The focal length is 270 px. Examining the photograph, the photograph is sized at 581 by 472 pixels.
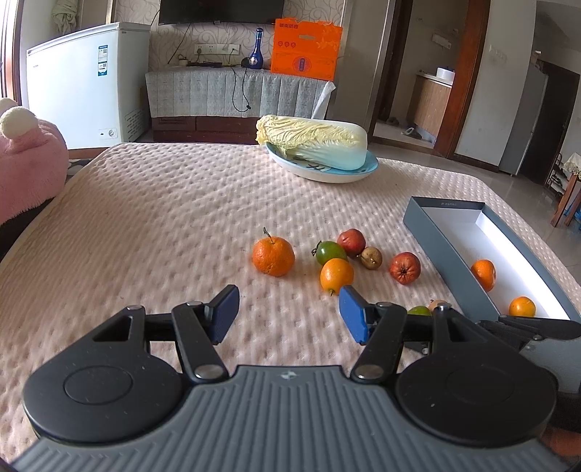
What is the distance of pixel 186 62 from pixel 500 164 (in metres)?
3.48

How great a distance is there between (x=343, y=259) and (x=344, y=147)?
0.753 ft

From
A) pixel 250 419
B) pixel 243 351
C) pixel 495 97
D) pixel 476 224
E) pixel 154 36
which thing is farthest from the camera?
pixel 495 97

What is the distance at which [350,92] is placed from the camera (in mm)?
1927

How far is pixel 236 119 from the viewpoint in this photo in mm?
1619

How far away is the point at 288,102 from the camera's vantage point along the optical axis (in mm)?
1590

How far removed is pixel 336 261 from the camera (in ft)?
0.81

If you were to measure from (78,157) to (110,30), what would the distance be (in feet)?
4.07

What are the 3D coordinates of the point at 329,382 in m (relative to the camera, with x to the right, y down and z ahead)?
(0.009, 0.036, 0.055)

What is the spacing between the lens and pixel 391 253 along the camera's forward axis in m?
0.31

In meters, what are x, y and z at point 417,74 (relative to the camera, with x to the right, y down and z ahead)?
(1.673, -2.015, 2.872)

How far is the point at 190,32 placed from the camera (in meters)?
1.54

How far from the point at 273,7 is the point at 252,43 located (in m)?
0.33

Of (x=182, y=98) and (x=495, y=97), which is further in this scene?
(x=495, y=97)

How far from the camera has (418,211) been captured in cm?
32.7

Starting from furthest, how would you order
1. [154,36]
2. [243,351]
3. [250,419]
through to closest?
[154,36]
[243,351]
[250,419]

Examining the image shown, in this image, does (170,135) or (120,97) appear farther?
(170,135)

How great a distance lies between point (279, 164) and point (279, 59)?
1385mm

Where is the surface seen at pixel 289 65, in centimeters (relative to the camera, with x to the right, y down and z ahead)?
(-0.1, -100.2, 147.0)

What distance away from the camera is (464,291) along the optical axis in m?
0.24

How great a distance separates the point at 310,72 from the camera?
58.74 inches

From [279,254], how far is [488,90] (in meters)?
2.96
